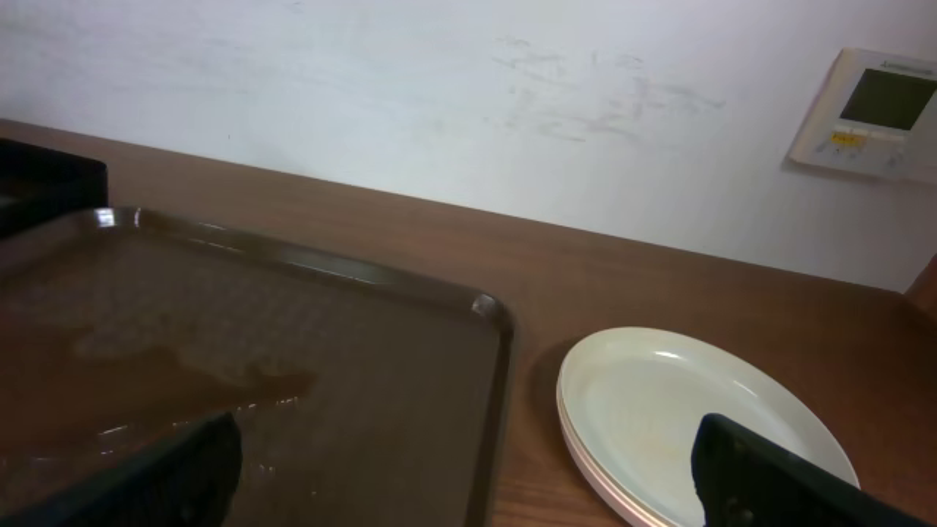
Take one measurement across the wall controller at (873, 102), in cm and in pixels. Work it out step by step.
Physical size: about 12.8 cm
Opposite edges: (862, 173), (882, 54)
Apparent size = sqrt((882 - 862)^2 + (173 - 54)^2) = 121 px
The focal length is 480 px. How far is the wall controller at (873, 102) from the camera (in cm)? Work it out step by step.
Depth = focal length * physical size / apparent size = 480 * 12.8 / 121 = 50.8 cm
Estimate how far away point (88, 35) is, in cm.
57.2
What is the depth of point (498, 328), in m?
0.404
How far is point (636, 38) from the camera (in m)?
0.514
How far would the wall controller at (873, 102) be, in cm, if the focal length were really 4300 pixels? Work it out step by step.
Depth = focal length * physical size / apparent size = 4300 * 12.8 / 121 = 454.9 cm
